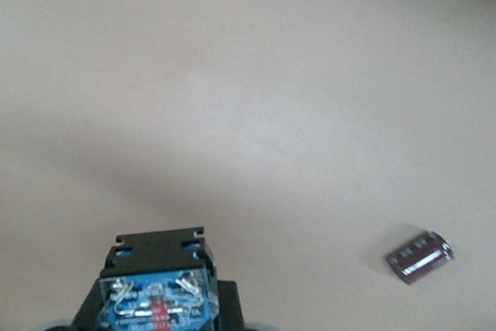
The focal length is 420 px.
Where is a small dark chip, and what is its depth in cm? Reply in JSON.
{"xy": [425, 252], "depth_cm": 39.8}
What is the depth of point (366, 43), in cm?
42.1
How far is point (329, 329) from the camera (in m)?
0.427
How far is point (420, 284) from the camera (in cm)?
42.0
